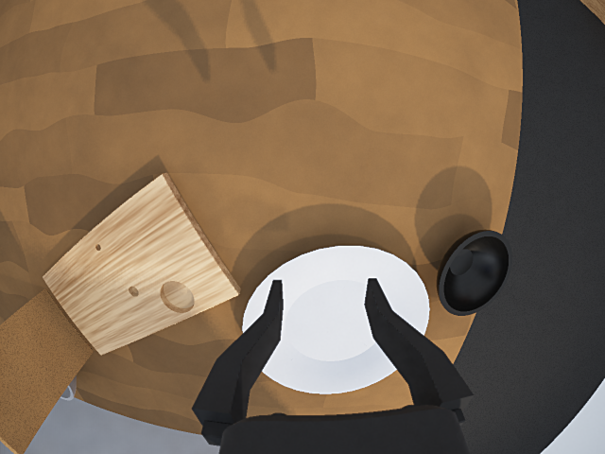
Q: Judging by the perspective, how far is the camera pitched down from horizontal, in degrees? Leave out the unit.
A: 72
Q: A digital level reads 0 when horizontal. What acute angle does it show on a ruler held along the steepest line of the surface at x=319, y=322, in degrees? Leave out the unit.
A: 0
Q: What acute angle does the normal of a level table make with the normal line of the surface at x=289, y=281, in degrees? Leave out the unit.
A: 23
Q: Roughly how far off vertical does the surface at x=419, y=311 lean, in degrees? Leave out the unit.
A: 67
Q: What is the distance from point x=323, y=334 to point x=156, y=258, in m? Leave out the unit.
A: 0.17
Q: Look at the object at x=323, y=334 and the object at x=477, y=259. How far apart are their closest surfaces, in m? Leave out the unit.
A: 0.01
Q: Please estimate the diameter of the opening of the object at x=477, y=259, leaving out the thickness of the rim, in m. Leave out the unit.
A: 0.08
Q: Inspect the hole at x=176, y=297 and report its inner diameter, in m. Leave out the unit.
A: 0.03
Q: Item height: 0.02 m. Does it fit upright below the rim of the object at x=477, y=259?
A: yes
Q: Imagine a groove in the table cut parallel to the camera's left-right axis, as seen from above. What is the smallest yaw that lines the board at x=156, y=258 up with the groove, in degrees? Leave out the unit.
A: 28
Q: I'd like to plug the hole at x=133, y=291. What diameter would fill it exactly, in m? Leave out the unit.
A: 0.01
